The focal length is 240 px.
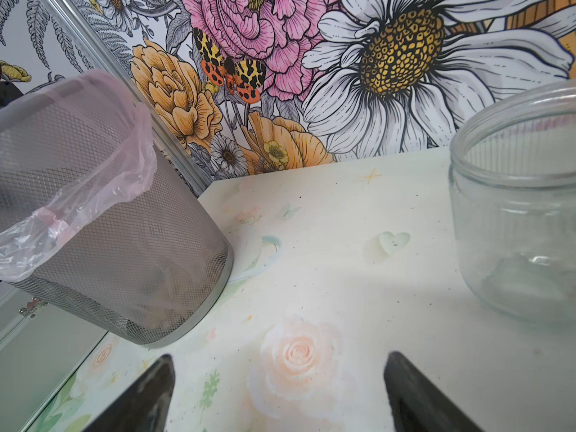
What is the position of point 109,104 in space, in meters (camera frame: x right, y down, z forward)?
(-0.193, -0.111, 0.258)

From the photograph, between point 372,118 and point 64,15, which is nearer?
point 372,118

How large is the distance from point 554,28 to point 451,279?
0.249m

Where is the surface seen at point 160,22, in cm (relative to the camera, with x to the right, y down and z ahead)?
(-24.3, -34.1, 46.4)

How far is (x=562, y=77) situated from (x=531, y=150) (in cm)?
21.2

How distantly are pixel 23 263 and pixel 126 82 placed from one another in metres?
0.598

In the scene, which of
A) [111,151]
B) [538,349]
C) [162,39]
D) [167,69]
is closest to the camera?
[538,349]

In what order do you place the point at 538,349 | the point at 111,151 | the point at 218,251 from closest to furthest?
1. the point at 538,349
2. the point at 111,151
3. the point at 218,251

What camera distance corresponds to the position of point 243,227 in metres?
0.470

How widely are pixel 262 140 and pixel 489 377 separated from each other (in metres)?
0.499

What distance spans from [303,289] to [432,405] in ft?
0.775

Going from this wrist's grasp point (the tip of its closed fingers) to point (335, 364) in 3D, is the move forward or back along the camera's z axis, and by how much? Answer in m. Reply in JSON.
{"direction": "forward", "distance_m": 0.128}

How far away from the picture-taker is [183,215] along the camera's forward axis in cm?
33.1

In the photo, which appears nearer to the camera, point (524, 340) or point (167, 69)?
point (524, 340)

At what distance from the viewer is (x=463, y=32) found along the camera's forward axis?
283mm

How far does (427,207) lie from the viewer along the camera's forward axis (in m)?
0.299

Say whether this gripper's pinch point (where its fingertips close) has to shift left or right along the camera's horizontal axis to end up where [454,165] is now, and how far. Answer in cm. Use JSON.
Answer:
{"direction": "right", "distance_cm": 9.7}

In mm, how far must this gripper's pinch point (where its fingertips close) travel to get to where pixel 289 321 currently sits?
192

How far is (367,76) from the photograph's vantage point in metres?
0.358

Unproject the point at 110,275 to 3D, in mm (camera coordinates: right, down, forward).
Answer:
(-189, 59, 248)

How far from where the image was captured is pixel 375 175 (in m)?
0.387

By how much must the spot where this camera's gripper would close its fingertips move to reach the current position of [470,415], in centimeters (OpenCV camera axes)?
(12.4, 7.0, 6.7)

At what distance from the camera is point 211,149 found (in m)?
0.664

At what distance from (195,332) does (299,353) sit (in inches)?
6.69

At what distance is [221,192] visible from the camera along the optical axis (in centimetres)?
64.7

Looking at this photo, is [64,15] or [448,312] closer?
[448,312]

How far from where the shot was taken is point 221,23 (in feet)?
1.339
